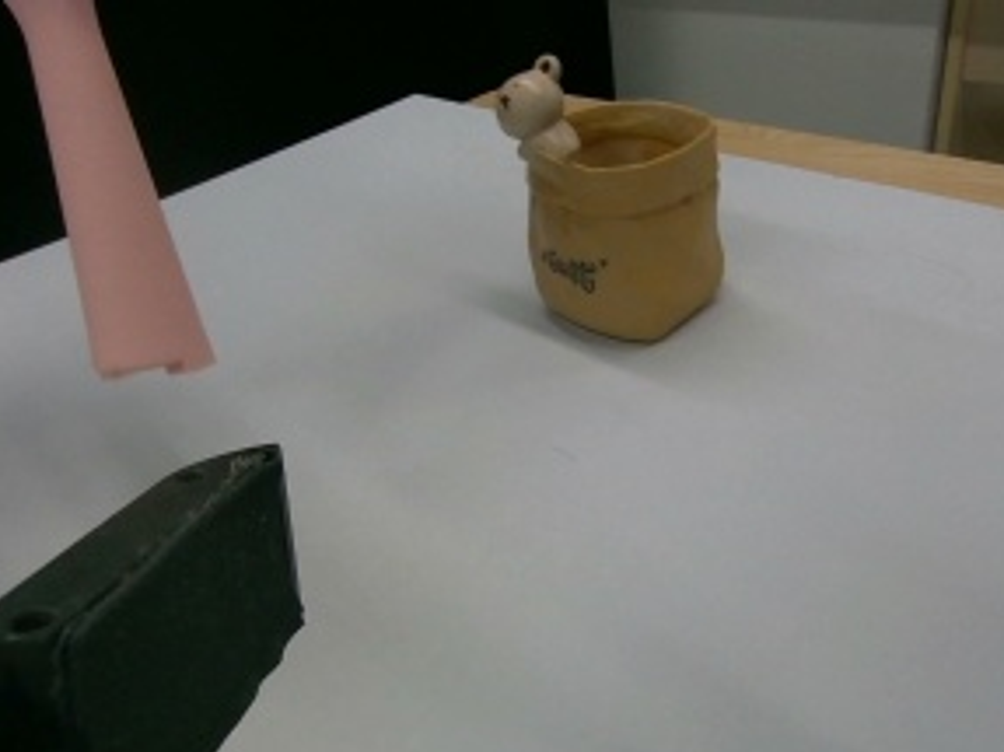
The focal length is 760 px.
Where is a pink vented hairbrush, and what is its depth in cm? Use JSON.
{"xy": [145, 323], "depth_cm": 20.4}
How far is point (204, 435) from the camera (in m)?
0.31
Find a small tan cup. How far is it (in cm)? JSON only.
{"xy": [624, 208], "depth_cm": 27.9}
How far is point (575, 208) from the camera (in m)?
0.29
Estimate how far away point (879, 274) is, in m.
0.34
